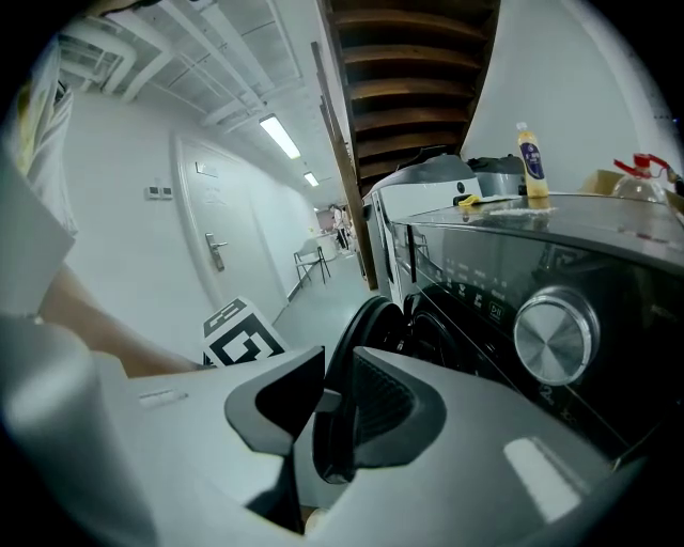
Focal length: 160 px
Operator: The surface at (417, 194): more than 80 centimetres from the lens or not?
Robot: nope
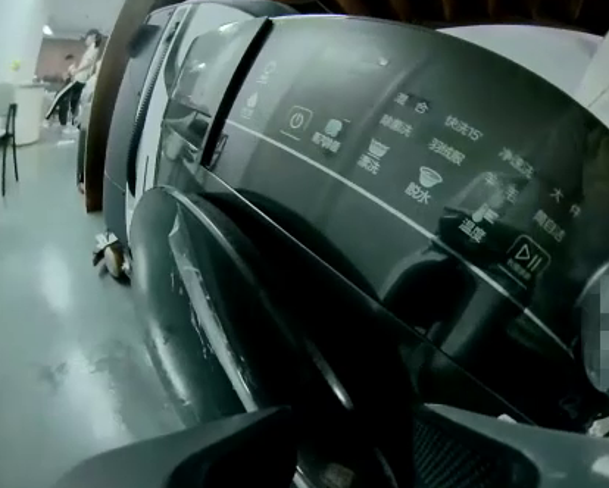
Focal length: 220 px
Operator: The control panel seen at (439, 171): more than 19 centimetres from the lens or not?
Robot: nope
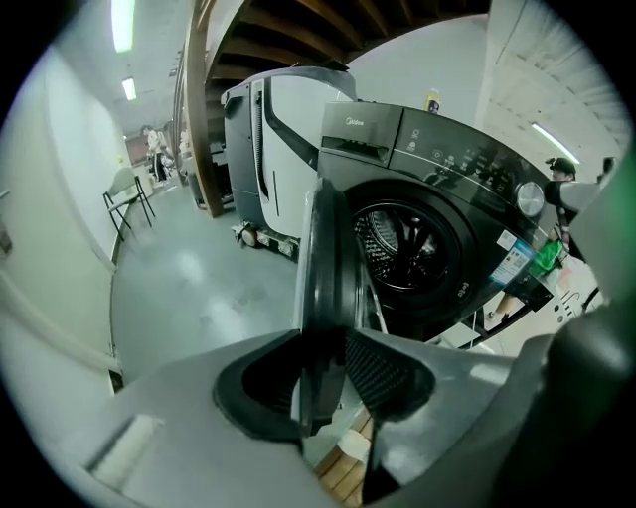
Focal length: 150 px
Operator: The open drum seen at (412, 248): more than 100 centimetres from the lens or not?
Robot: nope
